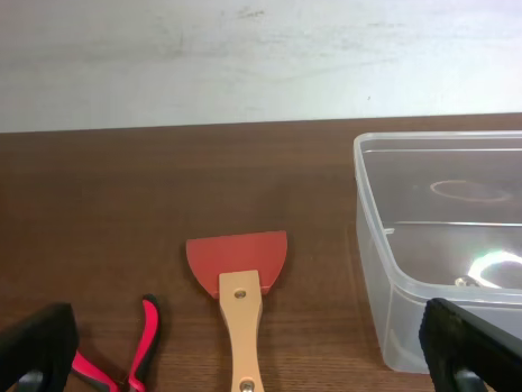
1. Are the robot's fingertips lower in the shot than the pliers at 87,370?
No.
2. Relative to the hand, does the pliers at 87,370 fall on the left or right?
Left, that's it.
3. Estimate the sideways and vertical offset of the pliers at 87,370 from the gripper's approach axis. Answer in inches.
The sideways and vertical offset from the gripper's axis to the pliers at 87,370 is 4.5 inches to the left and 6.0 inches down.
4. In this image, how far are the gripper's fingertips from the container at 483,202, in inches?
Approximately 13.1 inches.
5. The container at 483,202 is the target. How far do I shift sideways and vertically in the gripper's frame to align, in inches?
The gripper should go 8.7 inches to the right and 3.5 inches down.
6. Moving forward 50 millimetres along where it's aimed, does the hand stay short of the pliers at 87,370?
Yes.
